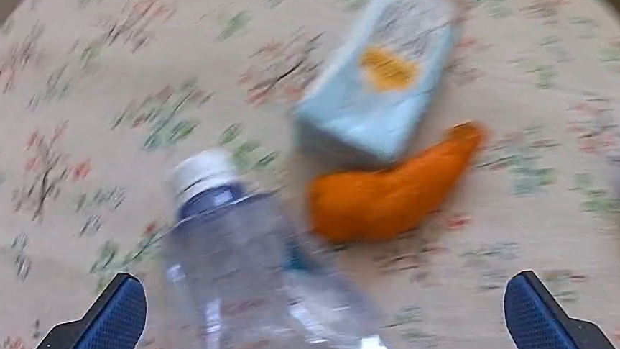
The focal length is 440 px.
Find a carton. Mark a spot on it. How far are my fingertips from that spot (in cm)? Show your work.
Where the fingertips would meet: at (327, 271), depth ≈ 13.1 cm
Carton: at (379, 75), depth ≈ 21.0 cm
Forward = object depth - fingertip depth = 21.0 - 13.1 = 7.9 cm
Right of the fingertips ≈ 2.5 cm
Down from the fingertips ≈ -7.4 cm
Total distance = sqrt(forward^2 + right^2 + down^2) = sqrt(7.9^2 + 2.5^2 + (-7.4)^2) = 11.1 cm
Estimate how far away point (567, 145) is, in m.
0.237
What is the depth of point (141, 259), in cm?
19.3
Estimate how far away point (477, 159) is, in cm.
22.9
